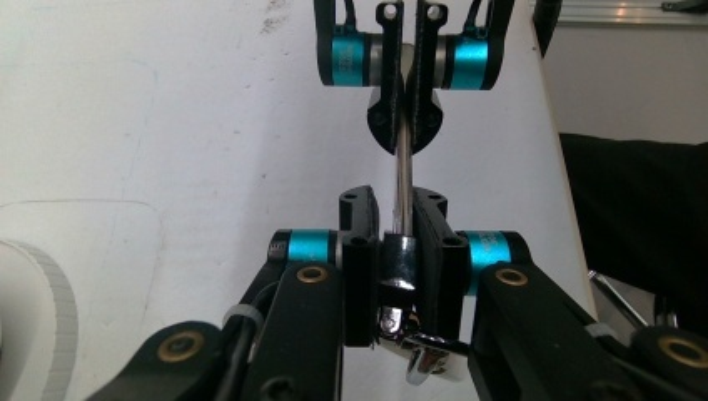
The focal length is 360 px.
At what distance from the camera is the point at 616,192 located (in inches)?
13.03

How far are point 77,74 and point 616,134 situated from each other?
109.3 centimetres

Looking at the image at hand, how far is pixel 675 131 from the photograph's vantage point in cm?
90.4

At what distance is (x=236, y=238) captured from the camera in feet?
0.78

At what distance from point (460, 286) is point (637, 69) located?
124.0cm

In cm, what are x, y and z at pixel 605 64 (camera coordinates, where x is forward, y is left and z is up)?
(100.2, -70.0, 38.0)

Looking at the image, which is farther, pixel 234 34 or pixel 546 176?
pixel 234 34

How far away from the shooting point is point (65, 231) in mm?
249

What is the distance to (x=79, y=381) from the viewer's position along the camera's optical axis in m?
0.21

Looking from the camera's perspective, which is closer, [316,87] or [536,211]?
[536,211]

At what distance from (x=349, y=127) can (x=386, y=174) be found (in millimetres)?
46

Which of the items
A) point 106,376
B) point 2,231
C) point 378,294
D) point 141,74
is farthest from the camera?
point 141,74

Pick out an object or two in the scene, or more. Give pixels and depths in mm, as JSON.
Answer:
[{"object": "thin metal spoon", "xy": [403, 167], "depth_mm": 102}]

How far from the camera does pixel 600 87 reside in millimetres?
973

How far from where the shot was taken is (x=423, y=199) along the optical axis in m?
0.10

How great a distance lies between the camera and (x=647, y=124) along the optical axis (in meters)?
0.92

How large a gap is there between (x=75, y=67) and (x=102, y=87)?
0.129ft

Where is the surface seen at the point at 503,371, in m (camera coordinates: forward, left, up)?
(0.066, -0.027, -0.031)
